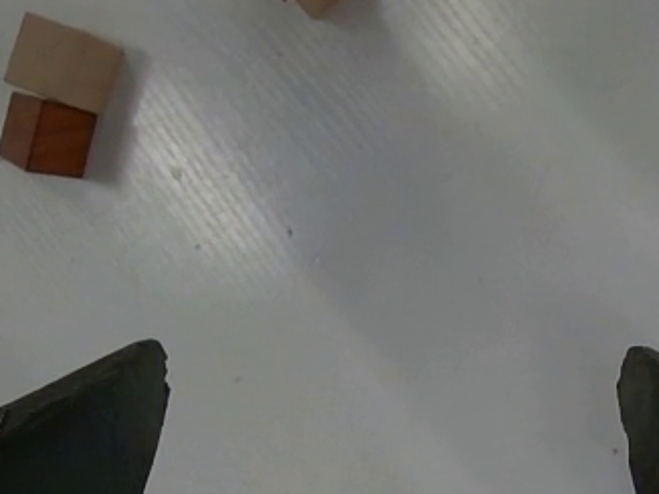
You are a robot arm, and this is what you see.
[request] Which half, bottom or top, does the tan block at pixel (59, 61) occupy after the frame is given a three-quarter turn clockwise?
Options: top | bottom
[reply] bottom
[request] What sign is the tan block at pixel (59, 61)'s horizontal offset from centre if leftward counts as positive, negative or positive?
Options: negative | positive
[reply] positive
